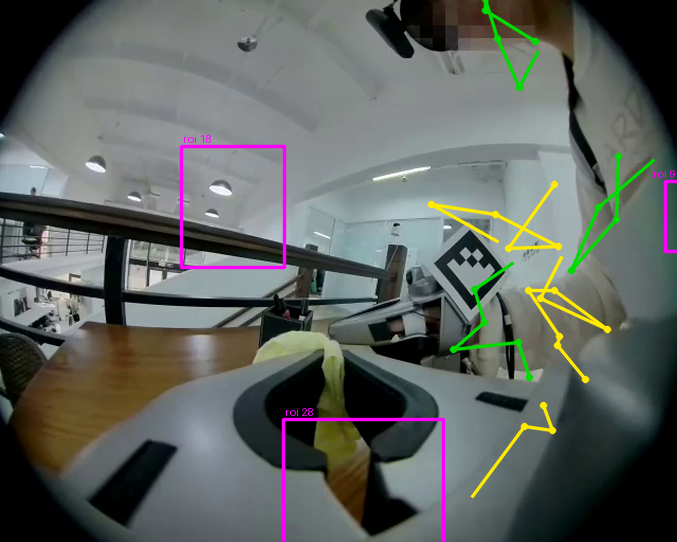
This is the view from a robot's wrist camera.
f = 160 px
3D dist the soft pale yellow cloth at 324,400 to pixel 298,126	3.8 m.
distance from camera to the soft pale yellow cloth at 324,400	0.1 m.
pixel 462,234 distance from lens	0.1 m.
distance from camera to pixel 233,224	5.3 m.
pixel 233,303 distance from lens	0.5 m.
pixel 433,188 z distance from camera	2.9 m.
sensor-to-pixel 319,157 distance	2.3 m.
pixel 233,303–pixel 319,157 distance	2.7 m.
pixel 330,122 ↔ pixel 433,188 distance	2.5 m.
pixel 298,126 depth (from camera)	2.4 m.
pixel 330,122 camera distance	2.3 m.
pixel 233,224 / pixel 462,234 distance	6.9 m.
